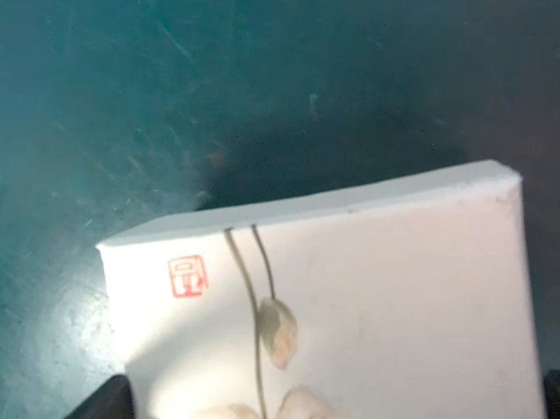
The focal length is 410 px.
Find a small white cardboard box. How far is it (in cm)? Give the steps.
Position in the image: (378, 345)
Opposite edges: (137, 404), (536, 357)
Size in the image = sqrt((536 - 137)^2 + (404 - 357)^2) = 402 px
True size: about 7.4 cm
Distance from the camera = focal length * true size / size in the image = 410 * 7.4 / 402 = 7.5 cm
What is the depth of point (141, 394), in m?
0.079
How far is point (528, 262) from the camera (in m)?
0.109
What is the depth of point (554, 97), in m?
0.104
